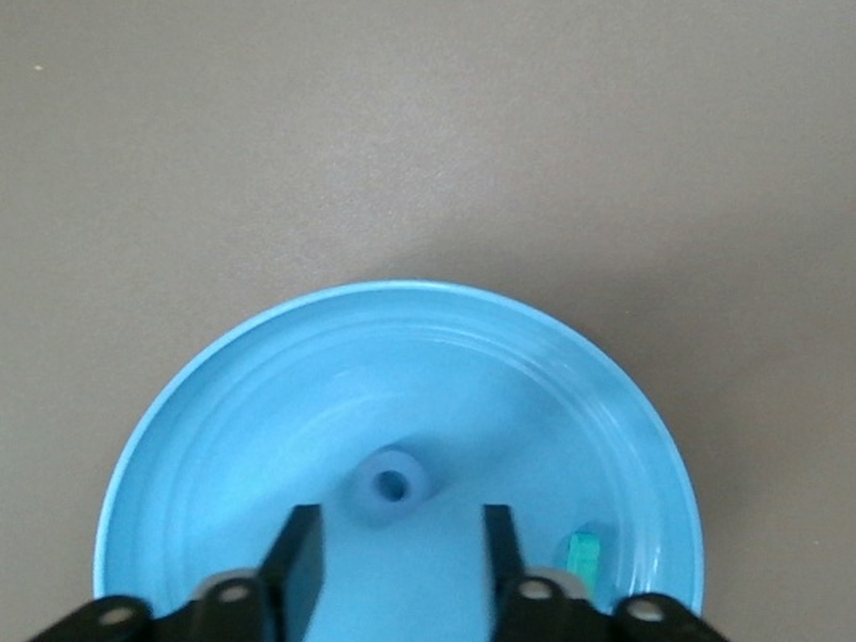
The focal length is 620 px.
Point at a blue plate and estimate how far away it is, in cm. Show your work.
Pixel: (400, 404)
Edges: (112, 480), (687, 480)
Apparent size = 687 - 112 = 575 px
True size ≈ 18.4 cm
Depth = focal length × true size / apparent size = 620 × 18.4 / 575 = 19.8 cm
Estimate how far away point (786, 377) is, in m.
0.226
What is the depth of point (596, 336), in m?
0.223
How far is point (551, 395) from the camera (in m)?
0.213
